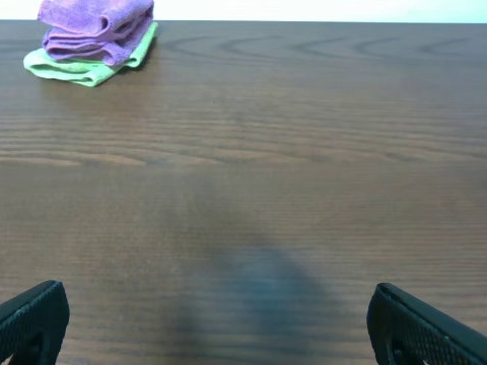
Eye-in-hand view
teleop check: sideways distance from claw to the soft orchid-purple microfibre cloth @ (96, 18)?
Left by 14.0 cm.
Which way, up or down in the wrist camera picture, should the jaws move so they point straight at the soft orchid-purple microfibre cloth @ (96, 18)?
Up.
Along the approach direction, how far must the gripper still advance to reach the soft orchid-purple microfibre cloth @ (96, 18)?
35.9 cm.
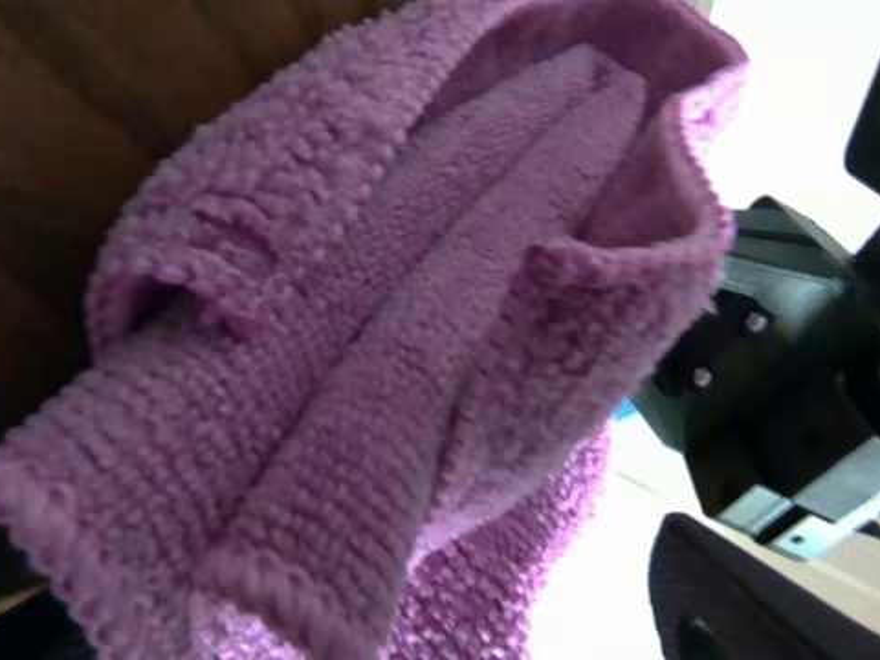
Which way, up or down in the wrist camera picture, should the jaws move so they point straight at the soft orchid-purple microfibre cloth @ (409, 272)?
Up.
